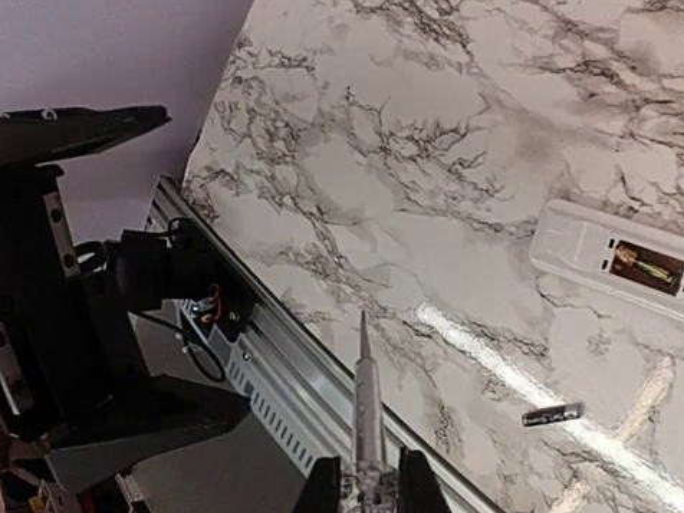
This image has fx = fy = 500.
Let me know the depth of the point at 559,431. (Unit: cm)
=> 30.5
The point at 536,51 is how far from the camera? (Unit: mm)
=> 328
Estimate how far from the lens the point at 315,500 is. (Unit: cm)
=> 7.6
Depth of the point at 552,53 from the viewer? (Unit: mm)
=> 320
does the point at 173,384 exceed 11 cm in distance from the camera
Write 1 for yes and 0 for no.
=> 1
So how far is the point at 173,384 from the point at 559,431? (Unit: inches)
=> 10.2
